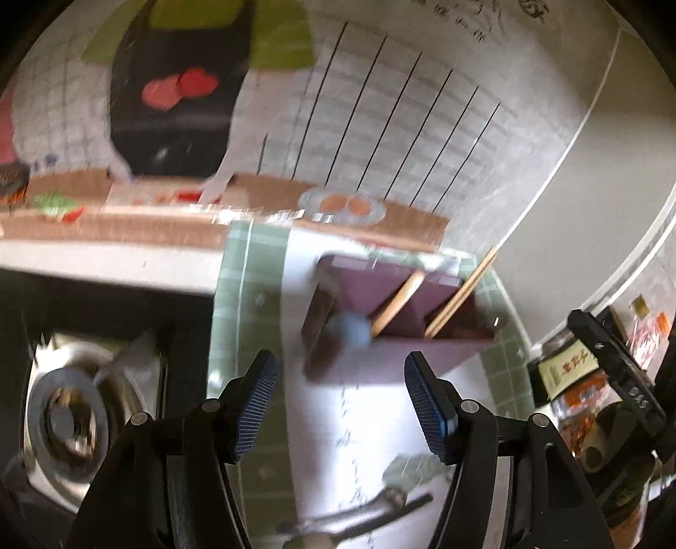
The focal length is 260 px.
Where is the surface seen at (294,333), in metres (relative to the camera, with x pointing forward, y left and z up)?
(0.289, 0.051, -0.055)

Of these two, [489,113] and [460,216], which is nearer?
[489,113]

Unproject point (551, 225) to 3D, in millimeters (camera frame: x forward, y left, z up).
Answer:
(315, -351, 100)

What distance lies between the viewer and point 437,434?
0.231 ft

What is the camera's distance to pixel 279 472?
18.8cm

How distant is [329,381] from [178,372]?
154 mm

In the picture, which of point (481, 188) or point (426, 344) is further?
point (481, 188)

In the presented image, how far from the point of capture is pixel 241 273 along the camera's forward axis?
290mm

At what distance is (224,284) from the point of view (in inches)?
11.00

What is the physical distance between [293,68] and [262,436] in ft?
1.145

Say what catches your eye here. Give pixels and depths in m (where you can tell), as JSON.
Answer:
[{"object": "metal utensil", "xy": [342, 521]}, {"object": "purple utensil holder", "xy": [396, 324], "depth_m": 0.259}, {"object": "metal drain", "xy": [72, 418]}]

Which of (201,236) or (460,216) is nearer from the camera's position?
(201,236)

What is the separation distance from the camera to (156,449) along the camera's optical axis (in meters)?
0.053

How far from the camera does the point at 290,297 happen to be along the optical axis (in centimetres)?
31.3

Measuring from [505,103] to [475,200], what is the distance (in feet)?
0.523

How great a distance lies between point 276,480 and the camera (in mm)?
182

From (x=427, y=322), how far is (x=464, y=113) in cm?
26.1

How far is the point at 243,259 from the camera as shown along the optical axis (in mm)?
293
